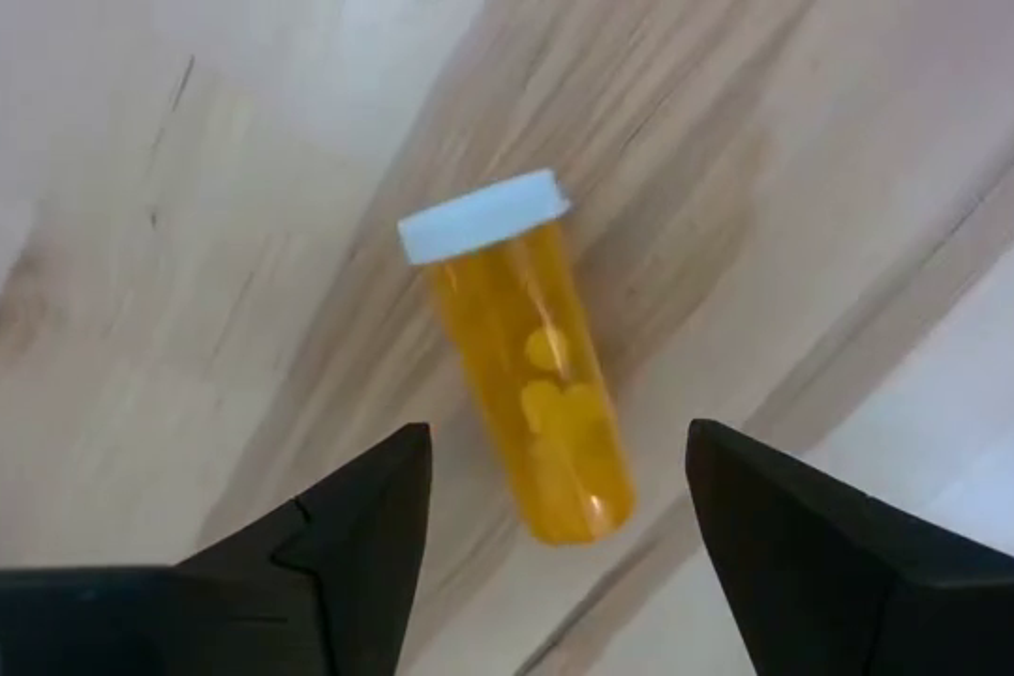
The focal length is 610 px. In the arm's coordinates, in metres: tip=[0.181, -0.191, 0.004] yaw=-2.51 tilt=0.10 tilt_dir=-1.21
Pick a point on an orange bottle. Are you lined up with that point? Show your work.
Orange bottle: pixel (526, 376)
Spot straight below the gripper: (559, 449)
Error right in the image ~ -0.007 m
Error up in the image ~ 0.015 m
Image right, in the arm's axes = (cos(yaw), sin(yaw)) = (cos(-2.51), sin(-2.51)) = (-0.807, -0.590)
Image up, in the arm's axes = (-sin(yaw), cos(yaw)) = (0.590, -0.807)
Move = error right * image right + error up * image up = -0.007 * (-0.807, -0.590) + 0.015 * (0.590, -0.807) = (0.014, -0.008) m
New position = tip + move = (0.181, -0.191) + (0.014, -0.008) = (0.195, -0.199) m
Length of the move = sqrt(0.014**2 + (-0.008)**2) = 0.016 m
Lined up (within 0.02 m)? 0.016 < 0.02, so yes
